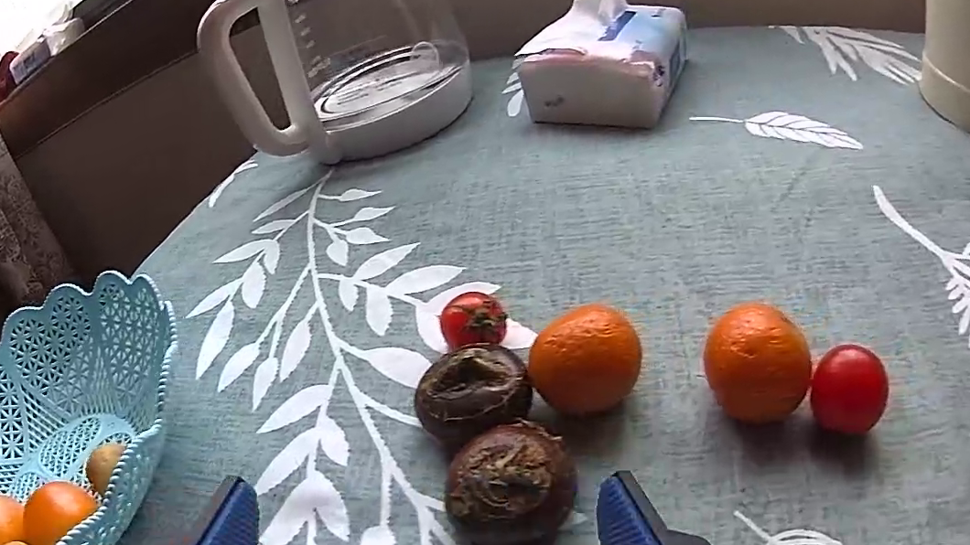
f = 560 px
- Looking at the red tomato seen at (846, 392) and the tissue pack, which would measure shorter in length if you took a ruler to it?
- The red tomato
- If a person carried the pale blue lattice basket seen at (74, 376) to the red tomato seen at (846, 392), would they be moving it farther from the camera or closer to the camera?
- Closer
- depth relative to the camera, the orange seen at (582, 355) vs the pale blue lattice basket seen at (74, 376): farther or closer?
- Closer
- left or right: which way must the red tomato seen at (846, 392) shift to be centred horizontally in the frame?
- Left
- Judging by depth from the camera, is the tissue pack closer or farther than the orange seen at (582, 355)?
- Farther
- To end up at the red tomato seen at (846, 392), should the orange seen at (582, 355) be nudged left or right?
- Right
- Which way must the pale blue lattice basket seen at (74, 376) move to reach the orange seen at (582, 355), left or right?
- Right
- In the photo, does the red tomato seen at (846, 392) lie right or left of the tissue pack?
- Right
